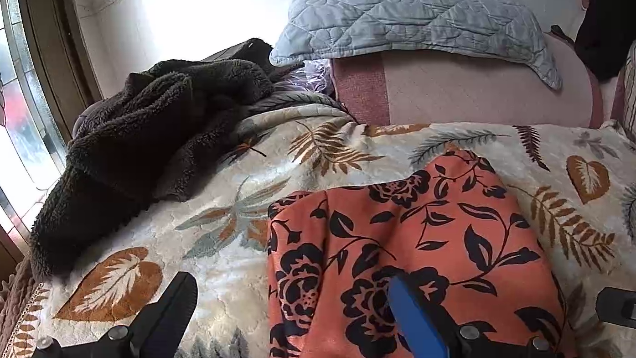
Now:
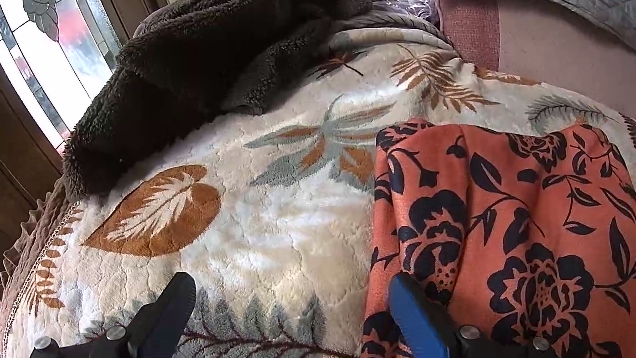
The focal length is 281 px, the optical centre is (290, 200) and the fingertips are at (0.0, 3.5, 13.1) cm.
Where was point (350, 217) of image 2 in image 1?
[255, 271]
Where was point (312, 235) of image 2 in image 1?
[231, 288]
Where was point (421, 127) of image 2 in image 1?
[299, 197]
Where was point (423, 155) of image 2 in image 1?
[291, 221]
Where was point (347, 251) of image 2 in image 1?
[254, 294]
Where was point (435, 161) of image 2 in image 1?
[300, 224]
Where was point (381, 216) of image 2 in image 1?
[271, 266]
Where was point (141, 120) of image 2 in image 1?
[90, 211]
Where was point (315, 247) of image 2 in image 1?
[233, 296]
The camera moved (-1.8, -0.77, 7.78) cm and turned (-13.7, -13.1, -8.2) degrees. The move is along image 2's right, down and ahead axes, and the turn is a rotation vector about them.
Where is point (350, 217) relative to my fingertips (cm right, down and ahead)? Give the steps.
Match in image 1: (255, 271)
Lens distortion: too large to triangulate
Estimated depth ~ 18.2 cm
Right of the camera = (x - centre x) * depth / focal length = (350 - 290) * 18.2 / 281 = 3.9 cm
Down from the camera = (y - centre y) * depth / focal length = (217 - 200) * 18.2 / 281 = 1.1 cm
Offset = (right, down, depth) - fingertips = (3.9, 1.1, 18.2) - (0.0, 3.5, 13.1) = (3.9, -2.4, 5.1) cm
Between the fingers? no
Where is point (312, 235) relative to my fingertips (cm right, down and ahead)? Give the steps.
Match in image 1: (231, 288)
Lens distortion: too large to triangulate
Estimated depth ~ 18.7 cm
Right of the camera = (x - centre x) * depth / focal length = (312 - 290) * 18.7 / 281 = 1.5 cm
Down from the camera = (y - centre y) * depth / focal length = (235 - 200) * 18.7 / 281 = 2.3 cm
Offset = (right, down, depth) - fingertips = (1.5, 2.3, 18.7) - (0.0, 3.5, 13.1) = (1.5, -1.2, 5.6) cm
Between the fingers? no
